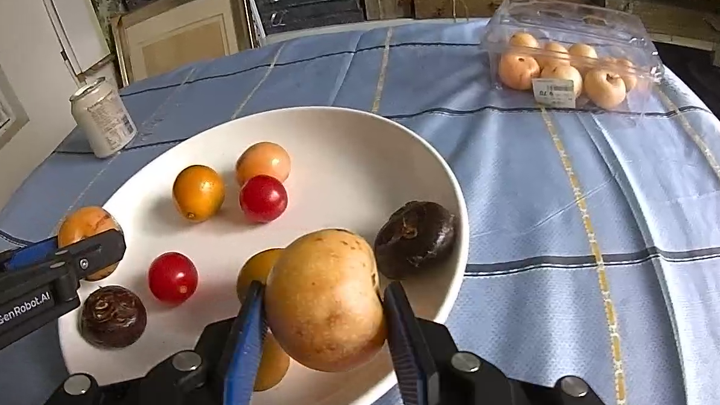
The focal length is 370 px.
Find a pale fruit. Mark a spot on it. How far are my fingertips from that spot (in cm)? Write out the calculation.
Where the fingertips would meet: pixel (327, 302), depth ≈ 12.9 cm
Pale fruit: pixel (324, 313), depth ≈ 9.9 cm
Forward = object depth − fingertip depth = 9.9 − 12.9 = -3.0 cm
Right of the fingertips ≈ -0.1 cm
Down from the fingertips ≈ -0.5 cm
Distance = √(forward² + right² + down²) = √((-3.0)² + (-0.1)² + (-0.5)²) = 3.0 cm
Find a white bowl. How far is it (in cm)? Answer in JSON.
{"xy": [358, 166], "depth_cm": 25.9}
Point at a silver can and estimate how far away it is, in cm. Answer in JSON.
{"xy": [100, 111], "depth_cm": 36.9}
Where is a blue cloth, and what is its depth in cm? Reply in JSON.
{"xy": [637, 259], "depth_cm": 15.7}
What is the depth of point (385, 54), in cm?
41.9
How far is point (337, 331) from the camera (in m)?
0.098
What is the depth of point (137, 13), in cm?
122.8
